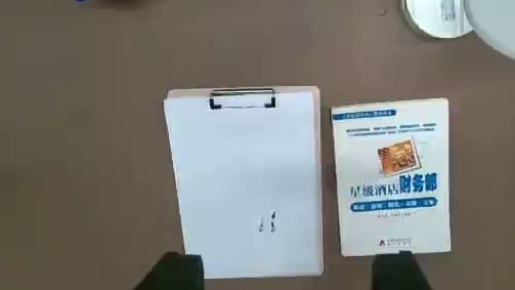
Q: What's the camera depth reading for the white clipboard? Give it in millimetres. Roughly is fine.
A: 590 mm
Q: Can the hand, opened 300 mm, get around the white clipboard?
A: yes
